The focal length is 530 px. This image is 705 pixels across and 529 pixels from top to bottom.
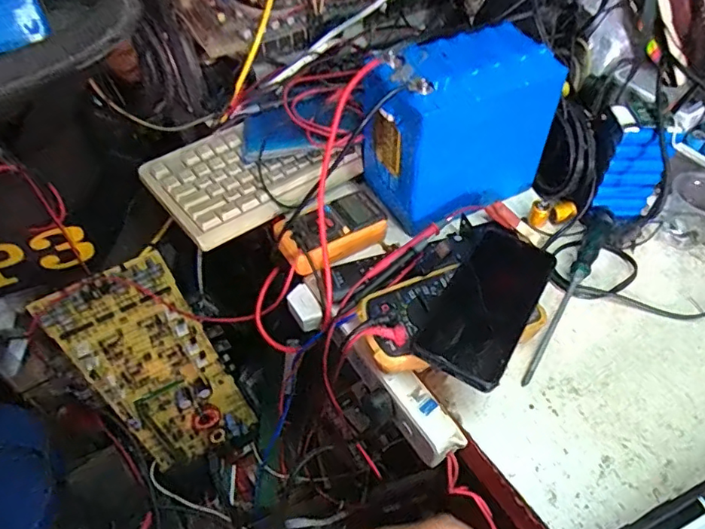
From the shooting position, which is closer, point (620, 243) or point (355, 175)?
point (620, 243)

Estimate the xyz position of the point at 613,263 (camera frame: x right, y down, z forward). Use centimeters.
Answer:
(28.5, -0.1, 55.3)

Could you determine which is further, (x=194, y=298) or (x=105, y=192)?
(x=194, y=298)

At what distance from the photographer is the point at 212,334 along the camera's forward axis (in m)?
0.740

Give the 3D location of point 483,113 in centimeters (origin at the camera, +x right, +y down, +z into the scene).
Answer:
(12.9, -14.9, 50.9)

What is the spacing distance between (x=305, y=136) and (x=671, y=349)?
44.8cm

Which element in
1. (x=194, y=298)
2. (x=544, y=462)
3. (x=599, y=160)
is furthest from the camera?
(x=194, y=298)

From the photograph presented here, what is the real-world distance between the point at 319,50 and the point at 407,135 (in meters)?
0.268

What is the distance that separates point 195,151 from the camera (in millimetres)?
644

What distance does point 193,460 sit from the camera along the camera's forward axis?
0.829 meters

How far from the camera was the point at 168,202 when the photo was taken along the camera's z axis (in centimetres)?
59.5

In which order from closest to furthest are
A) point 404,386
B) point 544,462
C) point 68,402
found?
point 544,462 < point 404,386 < point 68,402

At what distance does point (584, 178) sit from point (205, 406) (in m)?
0.599

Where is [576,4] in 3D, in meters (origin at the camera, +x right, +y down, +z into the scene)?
(0.293, -0.339, 0.664)

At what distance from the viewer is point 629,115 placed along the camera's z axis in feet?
1.712

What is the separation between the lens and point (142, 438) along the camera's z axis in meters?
0.779

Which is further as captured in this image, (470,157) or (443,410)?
(470,157)

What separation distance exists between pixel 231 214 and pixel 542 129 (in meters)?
0.354

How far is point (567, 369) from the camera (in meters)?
0.475

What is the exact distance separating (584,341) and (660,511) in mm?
171

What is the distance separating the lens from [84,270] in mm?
652

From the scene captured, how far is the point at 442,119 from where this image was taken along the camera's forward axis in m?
0.489

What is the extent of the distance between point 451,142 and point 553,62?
13.3 cm
